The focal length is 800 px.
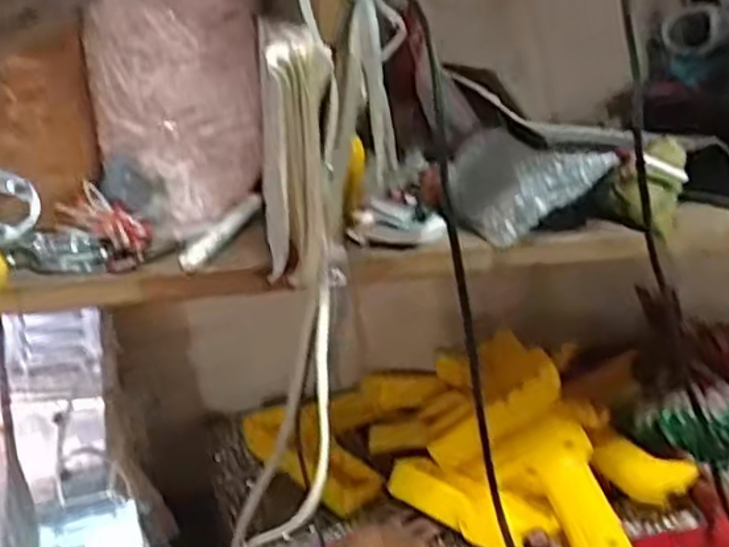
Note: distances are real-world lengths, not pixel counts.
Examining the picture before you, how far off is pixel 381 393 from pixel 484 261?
265 millimetres

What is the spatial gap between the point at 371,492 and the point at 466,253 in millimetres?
241

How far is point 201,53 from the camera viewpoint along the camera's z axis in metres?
0.492

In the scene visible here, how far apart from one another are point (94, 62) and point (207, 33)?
0.076 m

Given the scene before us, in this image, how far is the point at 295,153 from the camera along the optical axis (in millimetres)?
405

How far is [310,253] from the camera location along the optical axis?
427 millimetres

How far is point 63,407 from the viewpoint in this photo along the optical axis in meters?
0.501

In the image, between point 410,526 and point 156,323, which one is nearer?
point 410,526

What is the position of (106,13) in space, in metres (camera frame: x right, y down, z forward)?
(-0.156, -0.157, 0.478)

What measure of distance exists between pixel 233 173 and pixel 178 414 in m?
0.299

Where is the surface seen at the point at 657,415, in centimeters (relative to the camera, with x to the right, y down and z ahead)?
(22.6, 11.0, 63.1)

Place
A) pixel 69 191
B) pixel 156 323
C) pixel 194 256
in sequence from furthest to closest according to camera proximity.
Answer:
pixel 156 323 > pixel 69 191 > pixel 194 256

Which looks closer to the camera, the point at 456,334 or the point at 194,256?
the point at 194,256

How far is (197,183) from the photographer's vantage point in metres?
0.505

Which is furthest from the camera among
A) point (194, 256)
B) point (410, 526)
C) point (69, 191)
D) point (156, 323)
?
point (156, 323)

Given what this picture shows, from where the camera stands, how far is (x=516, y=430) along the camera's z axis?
1.989 feet

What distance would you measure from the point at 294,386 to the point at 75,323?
14.9cm

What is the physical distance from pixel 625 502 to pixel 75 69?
1.632 feet

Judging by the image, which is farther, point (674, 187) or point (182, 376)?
point (182, 376)

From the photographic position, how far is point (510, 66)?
73.4 cm

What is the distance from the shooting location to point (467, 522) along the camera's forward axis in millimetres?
550

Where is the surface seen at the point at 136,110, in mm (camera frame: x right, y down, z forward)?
(-142, -102, 494)

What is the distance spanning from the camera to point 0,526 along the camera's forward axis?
1.596 ft
